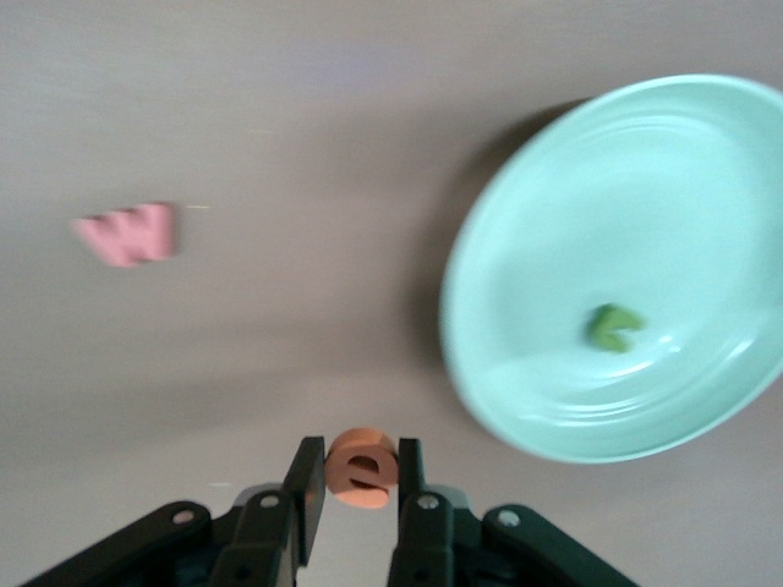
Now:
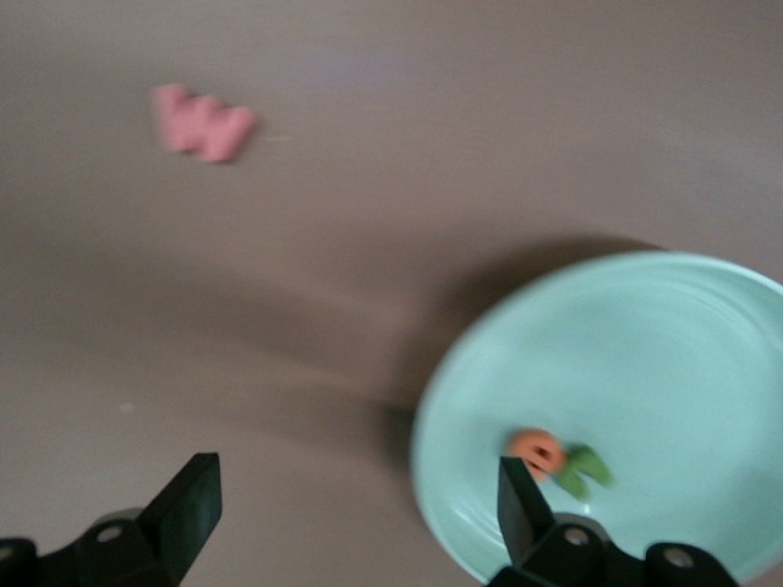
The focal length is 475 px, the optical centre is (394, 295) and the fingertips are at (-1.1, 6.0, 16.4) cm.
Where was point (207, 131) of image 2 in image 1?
[138, 240]
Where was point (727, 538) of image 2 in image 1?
[777, 310]
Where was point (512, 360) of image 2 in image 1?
[507, 255]
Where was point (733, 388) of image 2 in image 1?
[713, 183]
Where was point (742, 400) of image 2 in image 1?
[727, 188]
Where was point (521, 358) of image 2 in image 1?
[516, 251]
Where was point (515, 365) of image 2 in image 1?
[512, 259]
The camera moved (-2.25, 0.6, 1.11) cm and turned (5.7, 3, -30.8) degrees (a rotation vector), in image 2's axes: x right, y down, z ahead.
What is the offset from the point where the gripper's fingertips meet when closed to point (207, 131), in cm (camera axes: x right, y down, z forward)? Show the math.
Match in image 1: (138, 240)
Lens distortion: small
Corrected for the turn = (138, 240) rotated by (-5.7, -3, 30.8) degrees = (165, 154)
Shift in x = 165 - 207 = -42 px
Pixels from centre = 165 - 394 = -229 px
Depth = (focal length * move right - pixels from centre * move ahead) / shift = (475 * (-2.25) - (-229) * 1.11) / (-42) = (-1068.75 - (-254.19)) / (-42) = -814.56 / (-42) = 19.4 cm
Right of the camera = (x - centre x) * depth / focal length = (207 - 394) * 19.4 / 475 = -7.6 cm
Down from the camera = (y - centre y) * depth / focal length = (131 - 295) * 19.4 / 475 = -6.7 cm
Offset = (right, down, depth) - fingertips = (-7.6, -6.7, 19.4) - (-1.1, 6.0, 16.4) = (-6.5, -12.7, 3.0) cm
Would the fingertips close on that exact spot? no
